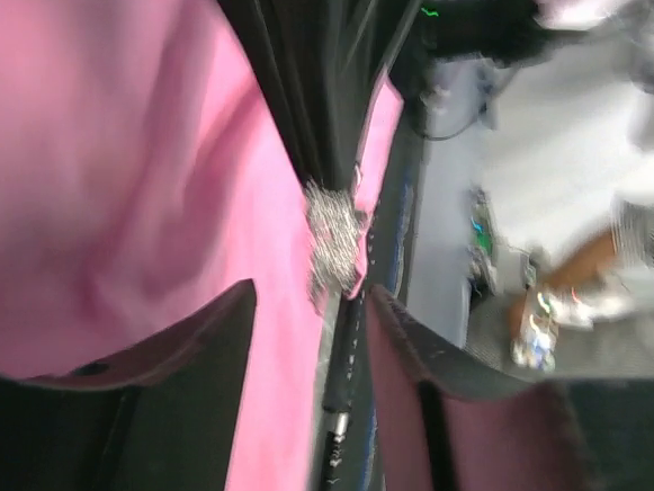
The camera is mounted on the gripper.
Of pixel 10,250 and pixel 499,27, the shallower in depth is pixel 10,250.
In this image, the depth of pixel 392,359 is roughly 9 cm.
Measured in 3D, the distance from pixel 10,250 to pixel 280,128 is 8 cm.
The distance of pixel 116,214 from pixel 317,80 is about 9 cm.
